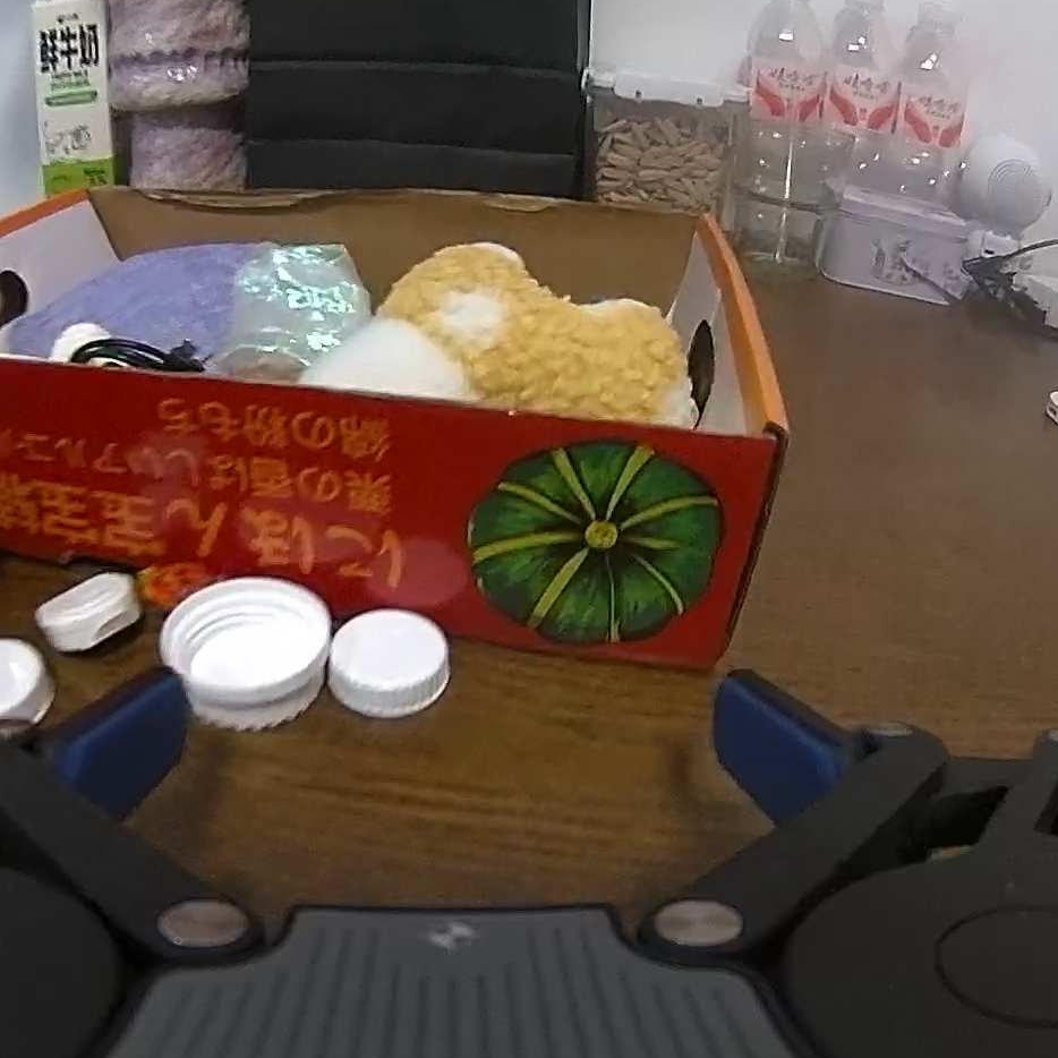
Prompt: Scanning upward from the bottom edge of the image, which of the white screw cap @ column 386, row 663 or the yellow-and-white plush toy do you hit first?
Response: the white screw cap

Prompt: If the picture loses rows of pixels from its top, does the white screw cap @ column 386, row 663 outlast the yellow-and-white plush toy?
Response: yes

